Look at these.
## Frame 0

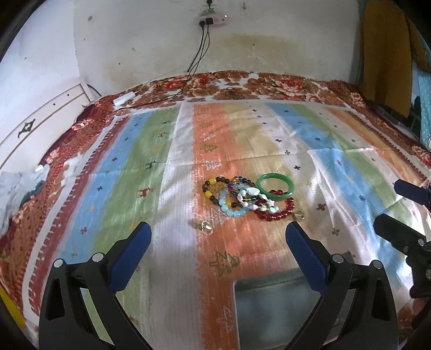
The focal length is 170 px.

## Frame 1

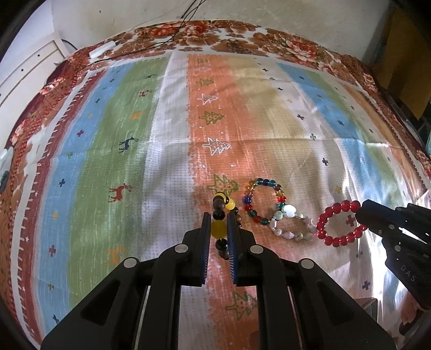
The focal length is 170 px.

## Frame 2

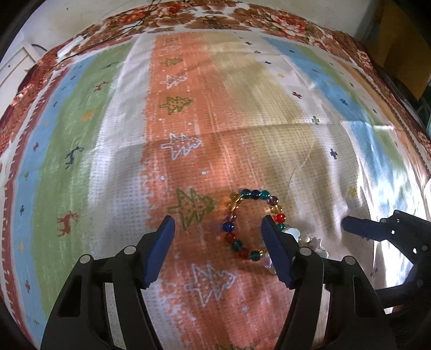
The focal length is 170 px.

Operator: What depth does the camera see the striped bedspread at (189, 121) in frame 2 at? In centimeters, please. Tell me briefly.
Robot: Depth: 18.5 centimeters.
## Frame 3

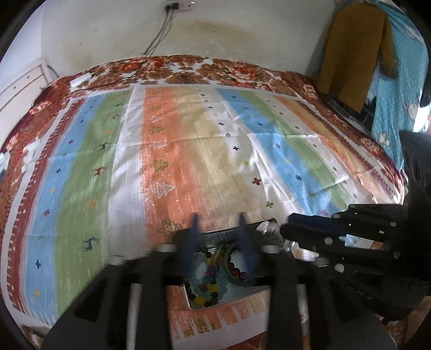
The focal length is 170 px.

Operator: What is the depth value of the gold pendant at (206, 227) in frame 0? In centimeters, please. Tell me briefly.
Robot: It's 25.3 centimeters away.
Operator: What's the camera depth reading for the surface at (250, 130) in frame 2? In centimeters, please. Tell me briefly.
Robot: Maybe 18.5 centimeters.
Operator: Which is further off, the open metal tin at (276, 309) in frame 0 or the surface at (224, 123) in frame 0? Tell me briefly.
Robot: The surface at (224, 123) in frame 0 lies farther out.
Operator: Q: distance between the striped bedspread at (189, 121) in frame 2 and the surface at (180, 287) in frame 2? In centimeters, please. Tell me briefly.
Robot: 17.2 centimeters or so.
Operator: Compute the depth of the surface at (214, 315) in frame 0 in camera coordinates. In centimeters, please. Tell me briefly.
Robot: Looks like 15.1 centimeters.
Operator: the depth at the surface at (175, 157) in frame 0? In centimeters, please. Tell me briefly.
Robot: Looks like 39.6 centimeters.
